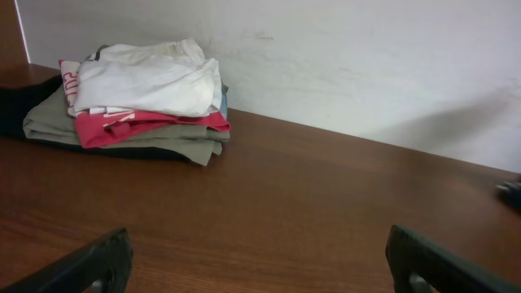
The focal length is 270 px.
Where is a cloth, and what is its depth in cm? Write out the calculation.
Location: (159, 78)
Endpoints: (79, 73), (220, 79)
Size in the image = sqrt((220 - 79)**2 + (79 - 73)**2) = 141 px
Actual size ~ 20.2 cm
Depth = focal length * actual size / size in the image = 270 * 20.2 / 141 = 38.7 cm
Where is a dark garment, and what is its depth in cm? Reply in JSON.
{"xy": [20, 98], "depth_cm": 41.2}
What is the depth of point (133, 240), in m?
0.274
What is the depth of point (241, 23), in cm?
54.7
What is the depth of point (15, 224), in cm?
26.2
